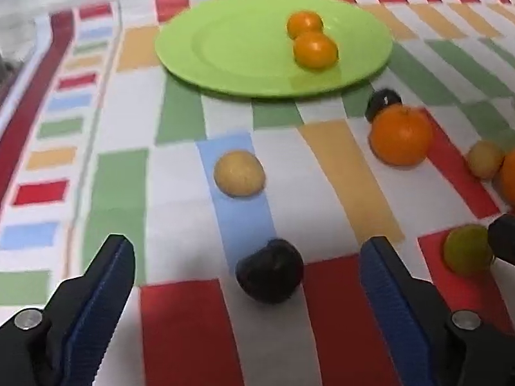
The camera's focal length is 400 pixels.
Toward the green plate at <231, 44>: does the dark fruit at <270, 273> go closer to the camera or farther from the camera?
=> farther
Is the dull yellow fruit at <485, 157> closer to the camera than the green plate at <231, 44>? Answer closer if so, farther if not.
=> closer
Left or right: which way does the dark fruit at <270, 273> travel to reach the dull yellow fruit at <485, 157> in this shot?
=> right
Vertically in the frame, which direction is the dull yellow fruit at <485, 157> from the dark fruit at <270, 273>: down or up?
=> up
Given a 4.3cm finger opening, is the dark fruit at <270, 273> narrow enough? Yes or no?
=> yes
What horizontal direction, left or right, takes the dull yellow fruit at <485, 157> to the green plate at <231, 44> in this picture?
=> left
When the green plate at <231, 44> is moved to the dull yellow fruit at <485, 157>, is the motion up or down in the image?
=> down
